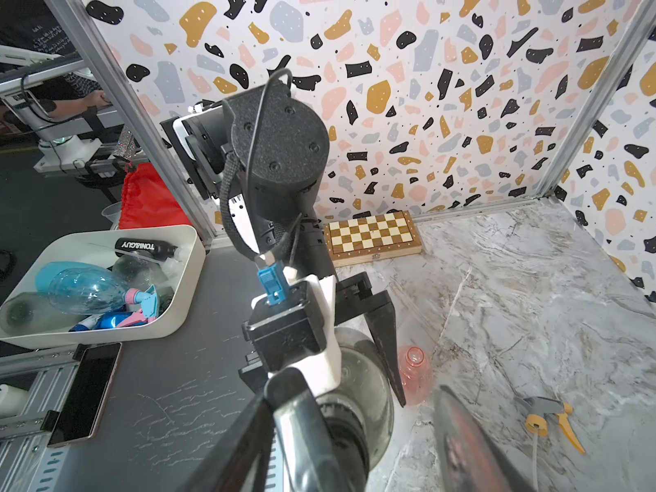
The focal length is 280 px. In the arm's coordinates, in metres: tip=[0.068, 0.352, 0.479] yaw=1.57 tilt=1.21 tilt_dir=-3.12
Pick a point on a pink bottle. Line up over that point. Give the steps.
Pink bottle: pixel (413, 359)
Going straight down, the gripper lands at: (366, 491)
Offset right in the picture ≈ 0.077 m
Offset up in the picture ≈ 0.141 m
Picture right, in the arm's axes = (cos(yaw), sin(yaw)) = (cos(1.57), sin(1.57)) = (0.001, 1.000)
Picture up, in the arm's axes = (-sin(yaw), cos(yaw)) = (-1.000, 0.001)
Move = offset right × picture right + offset up × picture up = 0.077 × (0.001, 1.000) + 0.141 × (-1.000, 0.001) = (-0.141, 0.077) m
Goal = tip + move = (0.068, 0.352) + (-0.141, 0.077) = (-0.073, 0.429) m
Distance to move = √((-0.141)² + 0.077²) = 0.161 m
Lined up before moving (within 0.02 m)? 0.161 ≥ 0.02, so no
